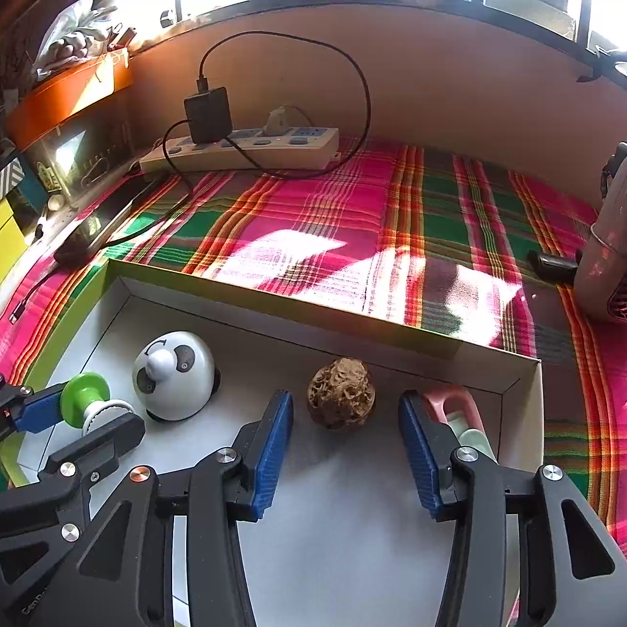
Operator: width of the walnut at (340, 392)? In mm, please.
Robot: 26
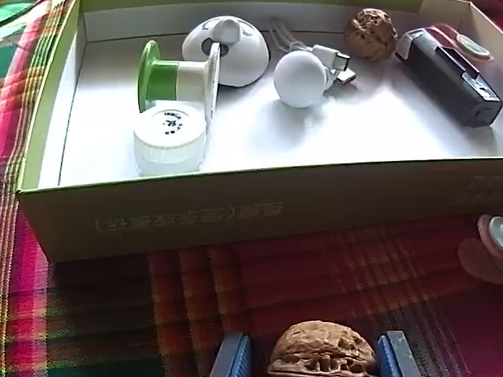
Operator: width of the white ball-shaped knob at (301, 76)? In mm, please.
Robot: 24
